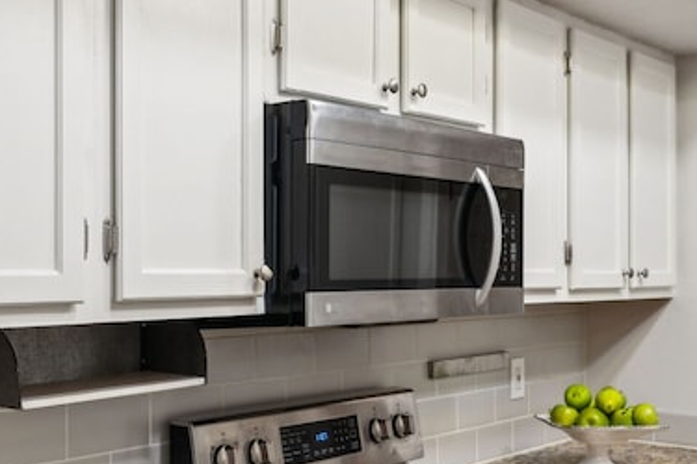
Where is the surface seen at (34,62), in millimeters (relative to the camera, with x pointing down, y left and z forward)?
(-234, 432, 1326)

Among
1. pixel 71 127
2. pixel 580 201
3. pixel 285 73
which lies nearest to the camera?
pixel 71 127

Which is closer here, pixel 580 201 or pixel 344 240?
pixel 344 240

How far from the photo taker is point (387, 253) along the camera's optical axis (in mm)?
1842

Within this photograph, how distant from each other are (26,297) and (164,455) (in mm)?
674

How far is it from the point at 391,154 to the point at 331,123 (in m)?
0.18

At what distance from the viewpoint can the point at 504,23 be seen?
2349 mm

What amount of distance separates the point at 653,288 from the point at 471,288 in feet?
3.93

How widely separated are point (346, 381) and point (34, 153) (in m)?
1.19

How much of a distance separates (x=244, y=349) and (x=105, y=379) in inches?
16.4

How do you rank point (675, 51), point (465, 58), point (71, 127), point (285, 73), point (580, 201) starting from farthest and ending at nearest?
point (675, 51) > point (580, 201) > point (465, 58) > point (285, 73) > point (71, 127)

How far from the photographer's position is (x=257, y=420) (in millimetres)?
1951

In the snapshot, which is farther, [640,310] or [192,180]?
[640,310]

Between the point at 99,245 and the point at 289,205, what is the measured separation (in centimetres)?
37

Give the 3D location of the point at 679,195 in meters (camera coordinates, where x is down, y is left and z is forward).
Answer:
(-0.11, -1.04, 3.16)

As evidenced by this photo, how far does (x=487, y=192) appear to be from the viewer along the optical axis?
201 cm

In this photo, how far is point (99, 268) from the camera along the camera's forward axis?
1410 mm

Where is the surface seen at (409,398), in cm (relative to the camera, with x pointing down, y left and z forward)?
(40, -15, 236)

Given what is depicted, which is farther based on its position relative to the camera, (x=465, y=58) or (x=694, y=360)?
(x=694, y=360)

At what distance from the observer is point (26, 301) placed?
1296 mm

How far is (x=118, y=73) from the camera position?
1446mm

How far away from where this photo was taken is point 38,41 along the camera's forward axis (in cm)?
133

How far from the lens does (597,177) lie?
8.91 feet
